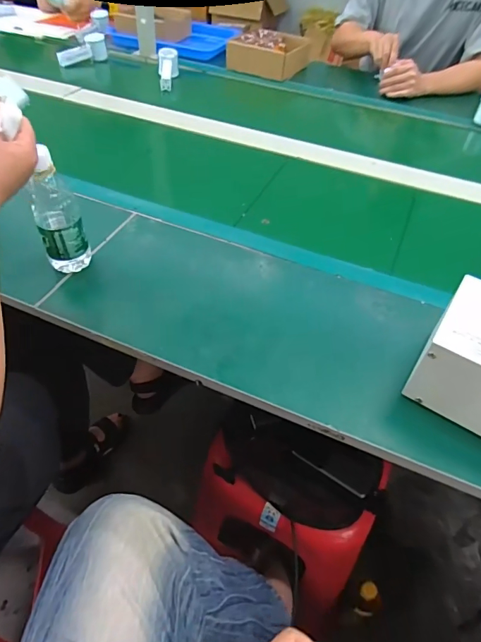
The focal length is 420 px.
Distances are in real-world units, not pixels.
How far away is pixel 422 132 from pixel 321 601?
133.0 cm

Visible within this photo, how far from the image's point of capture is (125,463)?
3.968 ft

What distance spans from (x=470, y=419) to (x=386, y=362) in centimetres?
11.6

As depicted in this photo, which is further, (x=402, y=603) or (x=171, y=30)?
(x=171, y=30)

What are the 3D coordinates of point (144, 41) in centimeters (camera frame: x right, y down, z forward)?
(-29.9, -87.3, 132.2)

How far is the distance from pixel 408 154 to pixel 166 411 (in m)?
1.149

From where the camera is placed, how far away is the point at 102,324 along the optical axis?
0.595 metres

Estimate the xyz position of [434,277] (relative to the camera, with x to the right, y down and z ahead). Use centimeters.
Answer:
(37.7, -8.5, 82.3)

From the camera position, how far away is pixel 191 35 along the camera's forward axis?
154.0cm

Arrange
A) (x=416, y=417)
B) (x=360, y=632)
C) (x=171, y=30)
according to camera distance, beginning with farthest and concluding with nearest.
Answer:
(x=171, y=30), (x=360, y=632), (x=416, y=417)

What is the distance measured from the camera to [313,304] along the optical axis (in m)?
0.617

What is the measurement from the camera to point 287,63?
47.87 inches

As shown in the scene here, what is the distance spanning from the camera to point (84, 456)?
1101 millimetres

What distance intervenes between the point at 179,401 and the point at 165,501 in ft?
0.929

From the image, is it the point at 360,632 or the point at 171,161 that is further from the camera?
the point at 171,161

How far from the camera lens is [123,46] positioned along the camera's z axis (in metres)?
1.342

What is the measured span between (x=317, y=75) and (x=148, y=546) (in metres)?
1.492

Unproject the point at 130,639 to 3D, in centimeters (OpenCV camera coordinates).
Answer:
(-11.8, 33.9, 45.0)

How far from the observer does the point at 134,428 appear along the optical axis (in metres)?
1.244

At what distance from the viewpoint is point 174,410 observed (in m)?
1.276

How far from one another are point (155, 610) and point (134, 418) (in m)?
0.798

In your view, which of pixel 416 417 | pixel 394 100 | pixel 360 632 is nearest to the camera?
pixel 416 417

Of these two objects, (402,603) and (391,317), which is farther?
(402,603)
